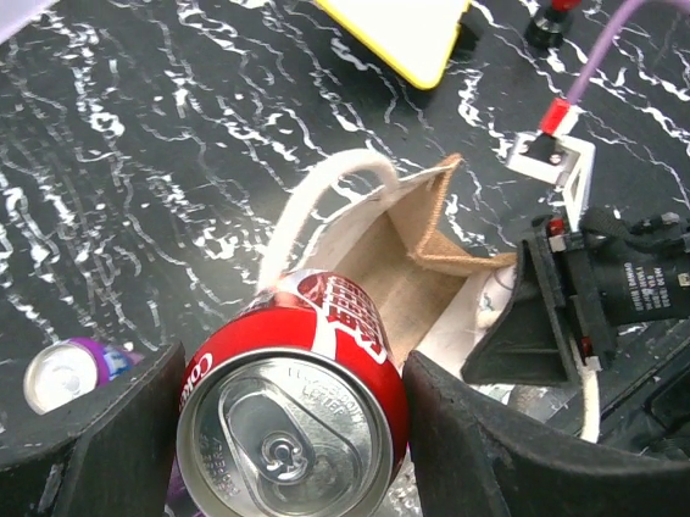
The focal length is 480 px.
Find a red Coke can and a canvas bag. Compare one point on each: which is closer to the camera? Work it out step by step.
Red Coke can: pixel (290, 445), depth: about 11.9 cm
Canvas bag: pixel (385, 243), depth: about 46.0 cm
Comparison: 11.9 < 46.0
Closer: red Coke can
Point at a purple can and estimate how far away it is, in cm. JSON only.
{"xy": [79, 365], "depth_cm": 34.7}
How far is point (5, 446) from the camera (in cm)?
7.2
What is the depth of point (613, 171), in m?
0.460
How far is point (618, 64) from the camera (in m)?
0.483
